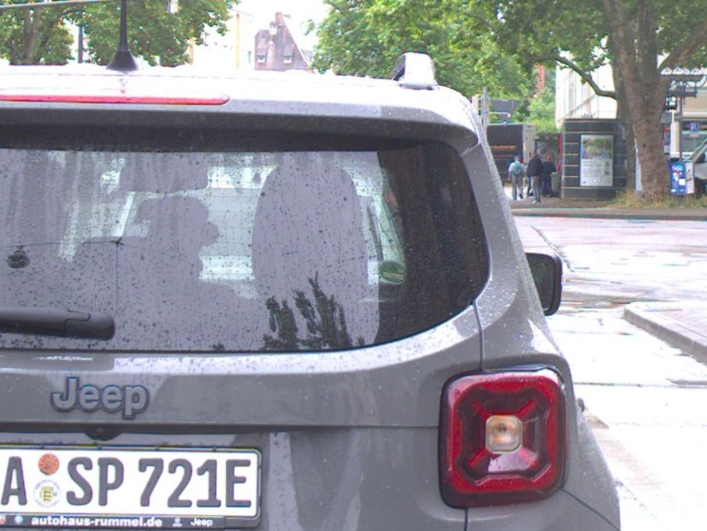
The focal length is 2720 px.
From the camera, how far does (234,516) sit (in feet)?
14.3

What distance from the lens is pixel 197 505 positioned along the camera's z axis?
4.45 meters

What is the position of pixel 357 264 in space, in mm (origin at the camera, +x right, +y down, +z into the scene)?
(7, -1, 4474)

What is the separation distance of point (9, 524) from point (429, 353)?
73cm

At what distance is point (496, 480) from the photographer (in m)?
4.51

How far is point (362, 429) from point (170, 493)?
1.08ft

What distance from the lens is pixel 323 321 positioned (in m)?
4.39

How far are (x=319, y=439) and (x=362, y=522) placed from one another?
147mm

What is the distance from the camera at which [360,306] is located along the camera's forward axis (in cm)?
441

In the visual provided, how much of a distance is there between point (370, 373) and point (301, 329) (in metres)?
0.15

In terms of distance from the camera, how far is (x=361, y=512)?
4.36 meters

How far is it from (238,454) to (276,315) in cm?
23

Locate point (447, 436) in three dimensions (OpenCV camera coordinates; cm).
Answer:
(15, 27, 439)

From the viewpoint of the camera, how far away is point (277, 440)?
437 centimetres

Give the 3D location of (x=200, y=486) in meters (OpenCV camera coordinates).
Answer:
(-0.25, 0.35, 4.44)

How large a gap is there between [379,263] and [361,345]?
0.14 meters

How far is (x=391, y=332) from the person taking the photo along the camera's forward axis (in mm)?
4439

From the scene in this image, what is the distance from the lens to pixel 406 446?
173 inches
